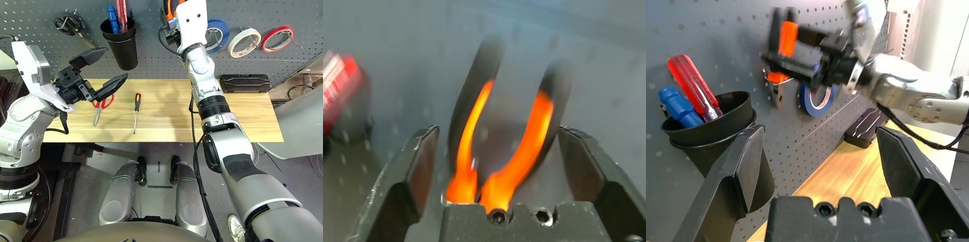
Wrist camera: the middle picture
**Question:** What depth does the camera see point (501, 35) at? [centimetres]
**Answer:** Approx. 14 centimetres.

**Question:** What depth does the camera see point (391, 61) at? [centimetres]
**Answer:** Approx. 16 centimetres.

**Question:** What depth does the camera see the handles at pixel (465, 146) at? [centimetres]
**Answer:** Approx. 11 centimetres.

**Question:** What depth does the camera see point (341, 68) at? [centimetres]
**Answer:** Approx. 15 centimetres.

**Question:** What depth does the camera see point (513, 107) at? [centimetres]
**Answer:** Approx. 14 centimetres.

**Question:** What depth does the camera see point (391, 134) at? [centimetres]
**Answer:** Approx. 18 centimetres.

